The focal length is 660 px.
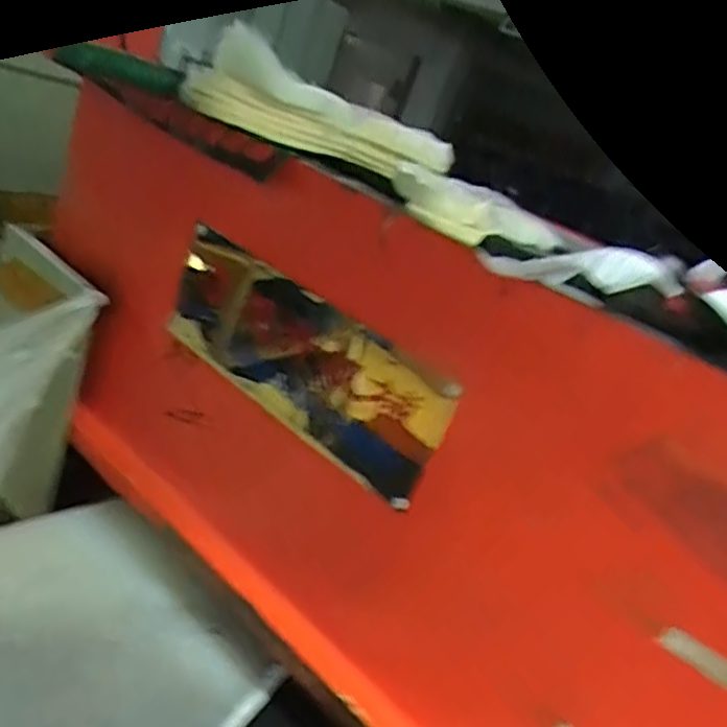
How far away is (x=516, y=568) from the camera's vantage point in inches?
17.34

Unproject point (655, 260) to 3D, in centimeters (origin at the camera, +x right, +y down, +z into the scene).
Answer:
(14.5, -5.1, 32.8)

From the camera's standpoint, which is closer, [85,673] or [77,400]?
[85,673]

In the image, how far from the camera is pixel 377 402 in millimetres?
465

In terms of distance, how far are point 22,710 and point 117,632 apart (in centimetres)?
9.2

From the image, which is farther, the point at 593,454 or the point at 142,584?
the point at 142,584

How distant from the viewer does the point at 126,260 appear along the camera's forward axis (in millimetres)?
612

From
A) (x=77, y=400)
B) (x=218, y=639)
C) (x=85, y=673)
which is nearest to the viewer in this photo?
(x=85, y=673)

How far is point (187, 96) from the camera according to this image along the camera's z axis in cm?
49.5

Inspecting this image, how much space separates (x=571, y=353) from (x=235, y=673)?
1.251 feet

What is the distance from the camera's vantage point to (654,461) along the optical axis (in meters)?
0.36

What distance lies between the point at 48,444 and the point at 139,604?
19.0 cm

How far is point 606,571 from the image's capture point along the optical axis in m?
0.40

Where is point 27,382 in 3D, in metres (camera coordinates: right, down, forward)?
(-0.302, 0.017, 0.593)

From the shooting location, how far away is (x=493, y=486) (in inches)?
16.95

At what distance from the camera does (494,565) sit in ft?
1.48

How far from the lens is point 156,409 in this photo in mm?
613

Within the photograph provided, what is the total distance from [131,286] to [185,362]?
4.06 inches

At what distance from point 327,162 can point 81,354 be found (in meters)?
0.30

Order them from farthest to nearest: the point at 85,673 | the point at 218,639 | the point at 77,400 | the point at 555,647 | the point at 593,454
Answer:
the point at 77,400 → the point at 218,639 → the point at 85,673 → the point at 555,647 → the point at 593,454

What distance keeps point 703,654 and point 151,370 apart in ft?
1.57

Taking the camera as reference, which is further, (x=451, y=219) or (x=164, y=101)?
(x=164, y=101)

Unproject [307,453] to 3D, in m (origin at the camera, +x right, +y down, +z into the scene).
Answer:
(-0.043, 0.069, 0.507)
